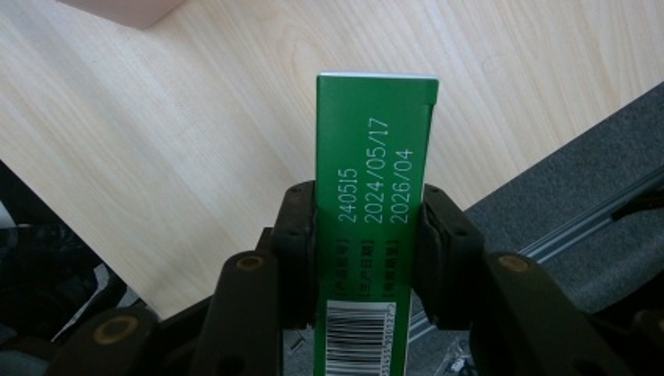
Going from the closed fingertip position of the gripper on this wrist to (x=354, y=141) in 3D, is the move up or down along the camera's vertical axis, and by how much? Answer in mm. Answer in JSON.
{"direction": "up", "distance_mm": 18}

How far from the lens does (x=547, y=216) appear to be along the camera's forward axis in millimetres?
1041

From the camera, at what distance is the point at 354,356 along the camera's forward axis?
3.88 inches

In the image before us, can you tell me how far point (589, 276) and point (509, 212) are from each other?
39.3cm

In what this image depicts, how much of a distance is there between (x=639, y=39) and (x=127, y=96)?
0.443 meters

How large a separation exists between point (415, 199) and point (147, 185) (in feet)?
0.909

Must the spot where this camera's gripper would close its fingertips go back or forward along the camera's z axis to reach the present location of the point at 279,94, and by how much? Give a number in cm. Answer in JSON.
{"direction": "forward", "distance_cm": 17.4}

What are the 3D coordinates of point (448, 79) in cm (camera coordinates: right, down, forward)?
(10.2, -9.4, 29.4)

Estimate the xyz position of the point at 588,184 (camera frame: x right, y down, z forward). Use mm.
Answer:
(775, -10, 1020)

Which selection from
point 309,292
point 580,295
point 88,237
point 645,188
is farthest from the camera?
point 580,295

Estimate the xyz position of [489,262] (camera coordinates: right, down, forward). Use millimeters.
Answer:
(33, 16, 71)

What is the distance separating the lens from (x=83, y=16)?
25.8 centimetres

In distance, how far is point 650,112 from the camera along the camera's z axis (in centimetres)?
98.0

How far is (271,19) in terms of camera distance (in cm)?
27.1

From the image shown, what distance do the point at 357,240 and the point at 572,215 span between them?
121.0cm

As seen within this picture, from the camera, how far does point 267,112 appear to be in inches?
11.38

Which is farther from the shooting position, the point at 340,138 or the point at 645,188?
the point at 645,188

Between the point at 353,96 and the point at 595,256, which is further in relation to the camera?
the point at 595,256

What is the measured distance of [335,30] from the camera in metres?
0.277

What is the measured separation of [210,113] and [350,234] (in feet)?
0.771

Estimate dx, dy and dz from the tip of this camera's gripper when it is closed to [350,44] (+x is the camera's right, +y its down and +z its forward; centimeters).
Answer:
(0.6, -12.4, 16.8)

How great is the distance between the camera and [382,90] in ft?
0.259

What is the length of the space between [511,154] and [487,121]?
1.60 inches

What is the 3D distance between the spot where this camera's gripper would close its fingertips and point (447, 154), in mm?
225

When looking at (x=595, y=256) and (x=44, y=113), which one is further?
(x=595, y=256)

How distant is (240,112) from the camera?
0.287 metres

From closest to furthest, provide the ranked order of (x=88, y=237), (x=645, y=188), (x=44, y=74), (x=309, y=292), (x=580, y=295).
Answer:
(x=309, y=292) → (x=44, y=74) → (x=88, y=237) → (x=645, y=188) → (x=580, y=295)
